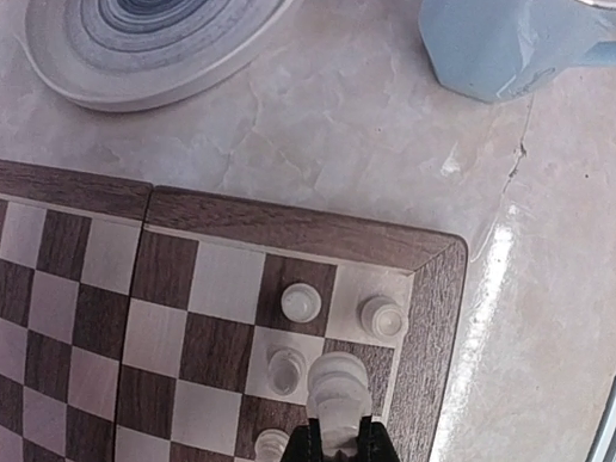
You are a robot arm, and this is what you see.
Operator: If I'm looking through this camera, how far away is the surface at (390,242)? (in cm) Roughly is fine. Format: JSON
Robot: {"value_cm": 18}
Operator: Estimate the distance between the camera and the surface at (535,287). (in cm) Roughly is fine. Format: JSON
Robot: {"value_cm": 19}
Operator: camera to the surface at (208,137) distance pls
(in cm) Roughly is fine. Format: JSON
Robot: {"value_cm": 21}
